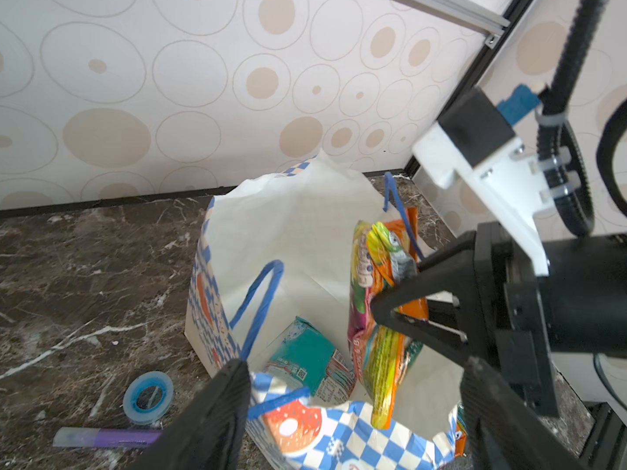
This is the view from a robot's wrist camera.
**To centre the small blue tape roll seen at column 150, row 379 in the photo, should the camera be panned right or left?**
left

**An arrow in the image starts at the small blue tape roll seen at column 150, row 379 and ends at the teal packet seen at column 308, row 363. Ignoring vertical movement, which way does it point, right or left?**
right

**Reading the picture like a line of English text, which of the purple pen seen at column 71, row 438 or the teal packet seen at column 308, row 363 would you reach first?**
the purple pen

